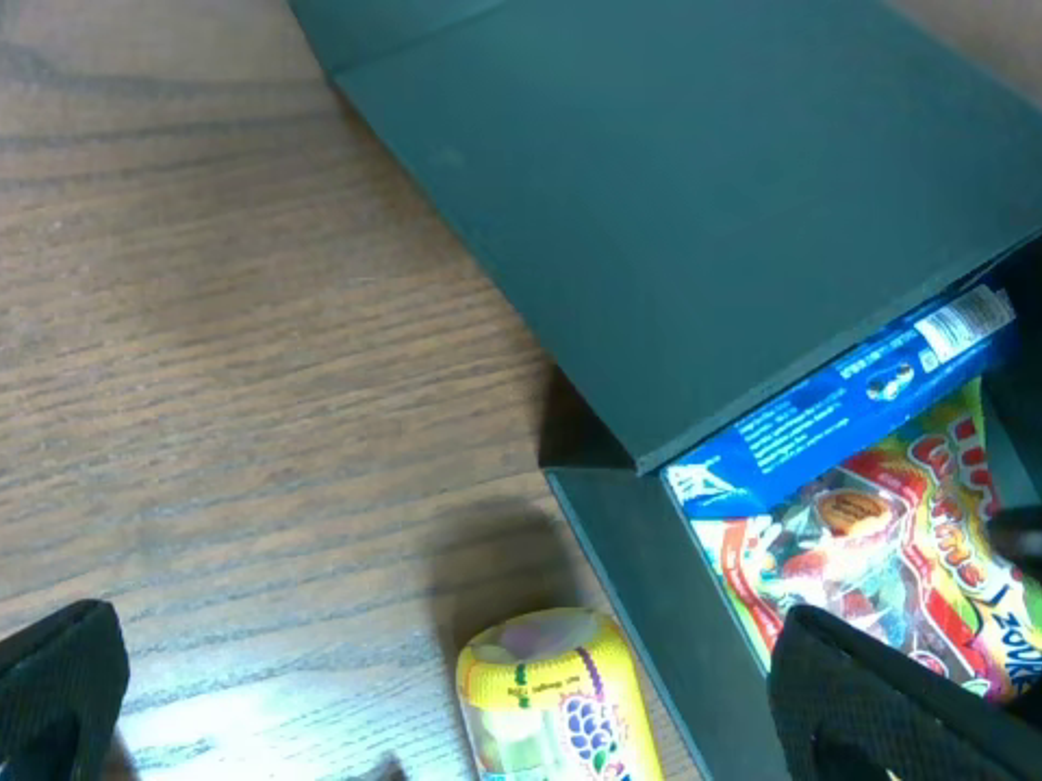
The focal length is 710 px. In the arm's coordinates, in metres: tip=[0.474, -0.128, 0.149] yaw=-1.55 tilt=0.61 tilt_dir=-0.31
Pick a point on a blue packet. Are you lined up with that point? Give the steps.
Blue packet: pixel (941, 346)
Where the gripper would land, going straight down: (340, 536)
Offset right in the image ≈ 0.186 m
Offset up in the image ≈ 0.065 m
Image right, in the arm's axes = (cos(yaw), sin(yaw)) = (cos(-1.55), sin(-1.55)) = (0.021, -1.000)
Image up, in the arm's axes = (-sin(yaw), cos(yaw)) = (1.000, 0.021)
Move = offset right · image right + offset up · image up = 0.186 · (0.021, -1.000) + 0.065 · (1.000, 0.021) = (0.069, -0.185) m
Target = tip + move = (0.474, -0.128) + (0.069, -0.185) = (0.543, -0.313) m
Length of the move = √(0.069² + (-0.185)²) = 0.197 m
Lined up (within 0.02 m)? 0.197 ≥ 0.02, so no
